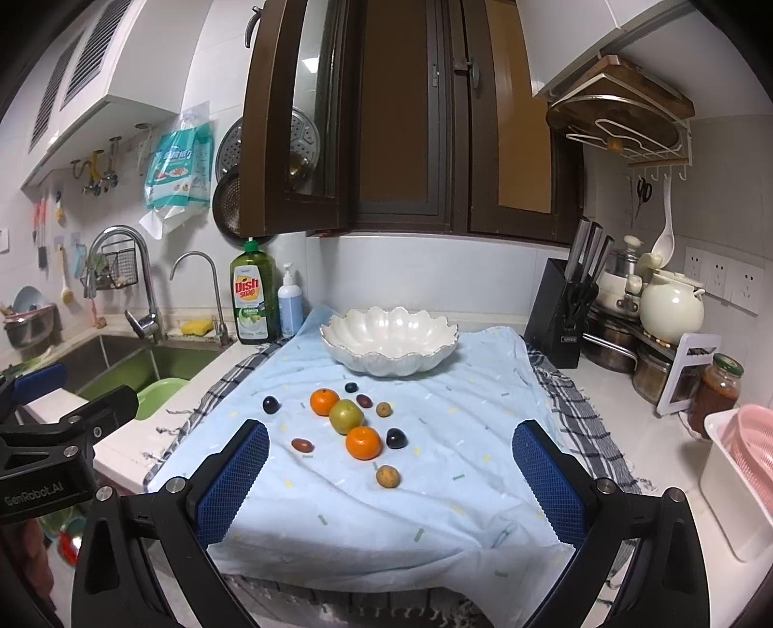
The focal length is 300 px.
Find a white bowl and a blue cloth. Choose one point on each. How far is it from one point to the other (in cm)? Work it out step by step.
White bowl: at (398, 343), depth ≈ 68.0 cm
Blue cloth: at (463, 524), depth ≈ 24.8 cm
Gap in the image plane ≈ 17.7 cm
Depth gap = 68.0 - 24.8 = 43.2 cm
Straight-line distance = √(gap in the image plane² + depth gap²) = √(17.7² + 43.2²) = 46.7 cm
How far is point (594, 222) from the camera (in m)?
0.437
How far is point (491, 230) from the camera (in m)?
0.732
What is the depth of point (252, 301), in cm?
64.2
